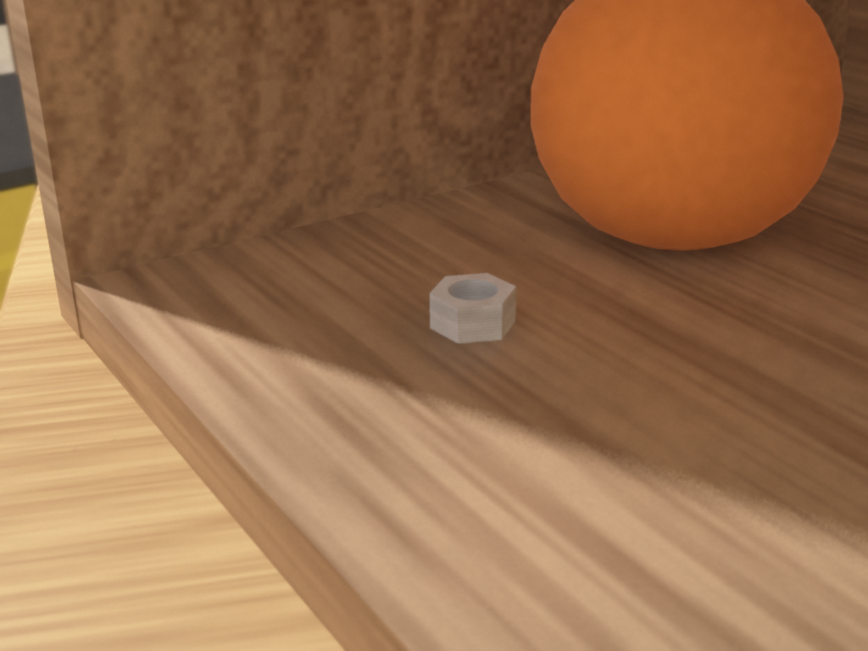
lens-to-nut at (472,315) distance - 10 in
lens-to-surface at (701,1) distance - 10 in
the surface at (488,531) depth from viewpoint - 7 in
the surface at (752,576) range from camera - 7 in
the surface at (620,108) range from camera - 10 in
